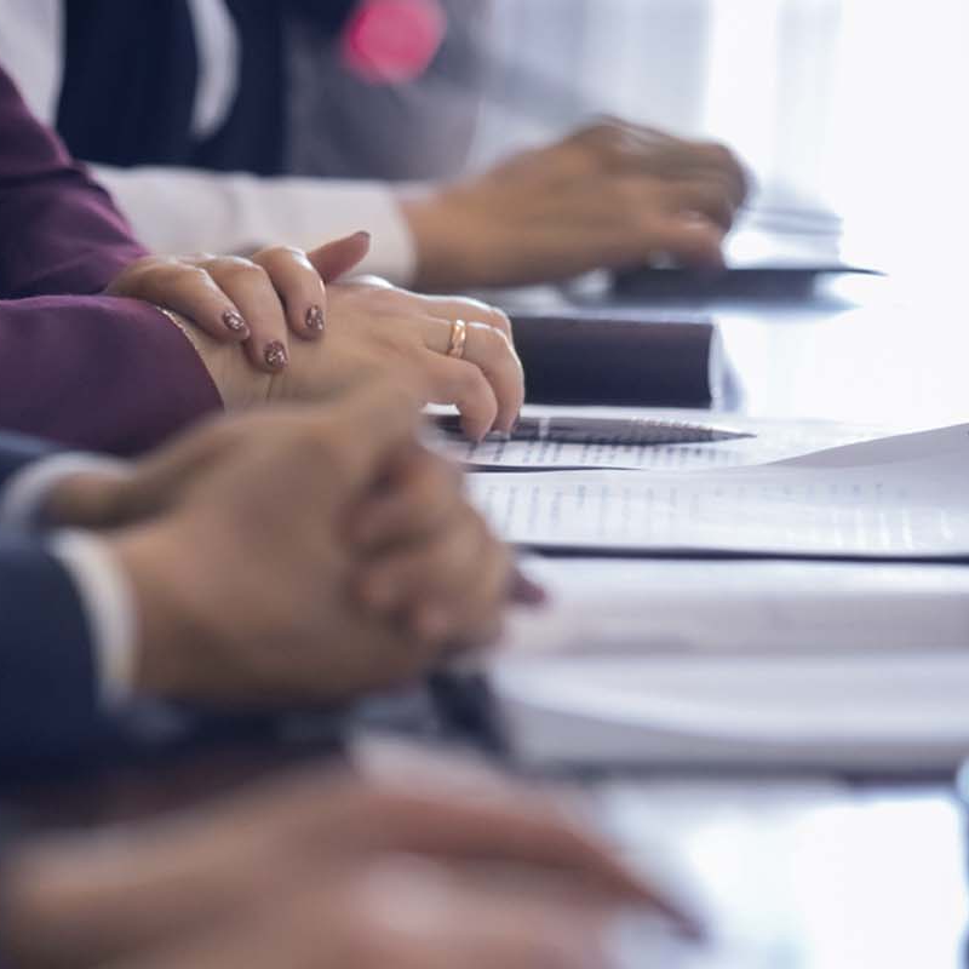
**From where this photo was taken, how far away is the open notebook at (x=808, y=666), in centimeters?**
95.6 centimeters or so.

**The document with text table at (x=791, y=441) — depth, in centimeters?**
Close to 126.7 centimeters.

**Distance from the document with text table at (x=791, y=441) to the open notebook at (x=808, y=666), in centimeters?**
Around 32.7 centimeters.

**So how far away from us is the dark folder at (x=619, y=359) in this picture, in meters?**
Approximately 1.436 meters.

